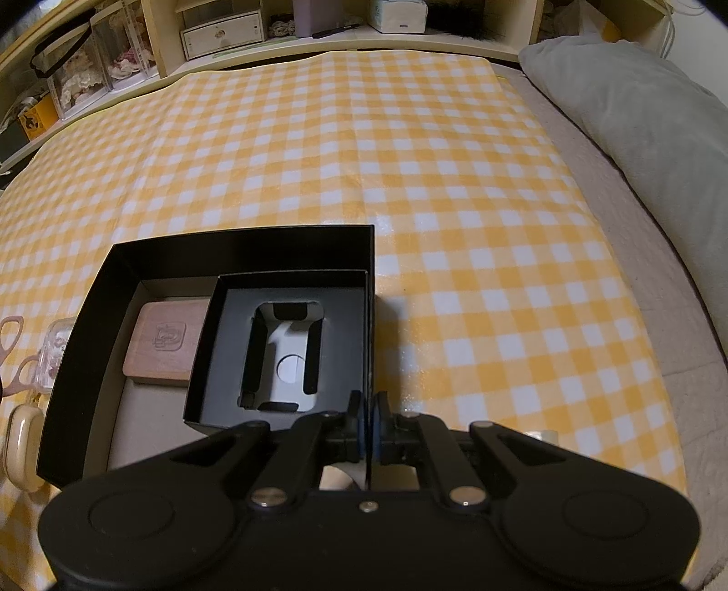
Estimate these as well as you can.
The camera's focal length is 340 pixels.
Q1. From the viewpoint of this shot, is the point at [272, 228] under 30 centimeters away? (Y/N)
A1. Y.

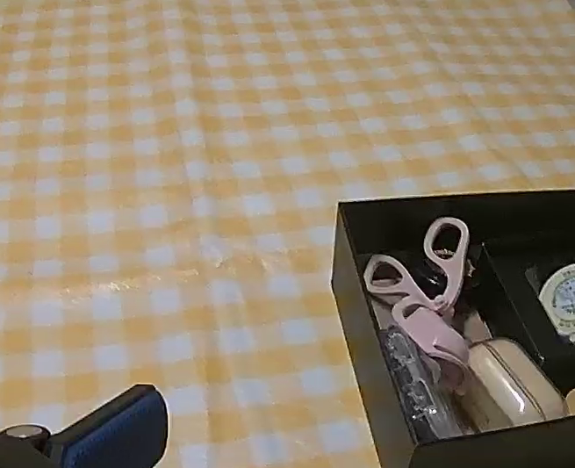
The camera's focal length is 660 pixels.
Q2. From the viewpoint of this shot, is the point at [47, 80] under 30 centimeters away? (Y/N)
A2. N.

